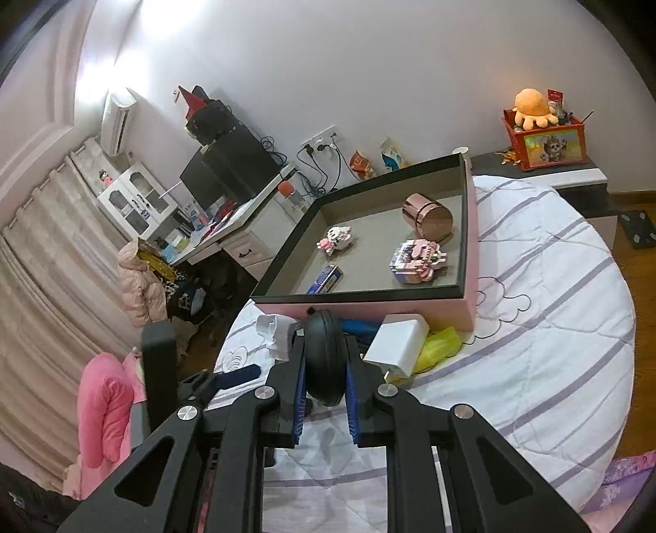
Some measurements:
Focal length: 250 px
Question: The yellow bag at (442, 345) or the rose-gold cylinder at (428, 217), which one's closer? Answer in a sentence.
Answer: When the rose-gold cylinder at (428, 217) and the yellow bag at (442, 345) are compared by distance to the camera, the closer is the yellow bag.

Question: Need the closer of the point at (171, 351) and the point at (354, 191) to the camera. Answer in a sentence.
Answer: Of the point at (171, 351) and the point at (354, 191), the camera is closer to the point at (171, 351).

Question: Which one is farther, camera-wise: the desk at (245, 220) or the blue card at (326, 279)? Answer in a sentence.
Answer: As for the desk at (245, 220) and the blue card at (326, 279), the farther away is the desk.

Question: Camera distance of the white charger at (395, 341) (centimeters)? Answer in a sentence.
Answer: From where the picture was taken, the white charger at (395, 341) is about 19.1 cm away.

